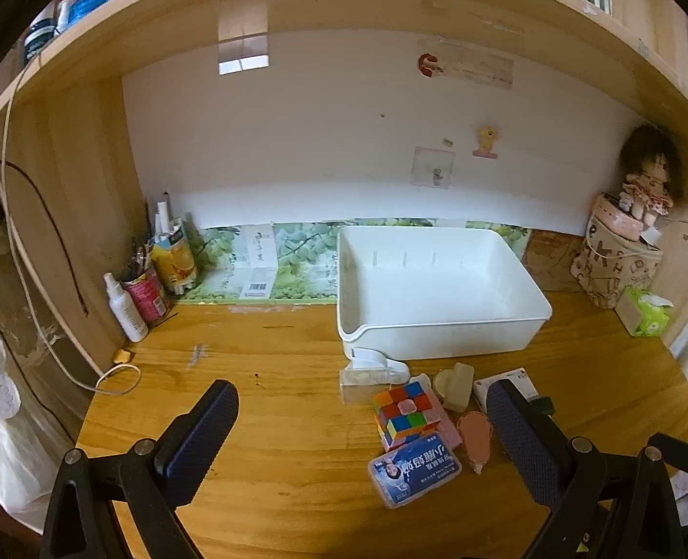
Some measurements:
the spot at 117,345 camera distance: 400 mm
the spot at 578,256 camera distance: 552 mm
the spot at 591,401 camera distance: 314 mm
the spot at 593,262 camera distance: 487 mm
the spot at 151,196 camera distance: 485 mm
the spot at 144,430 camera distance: 305 mm
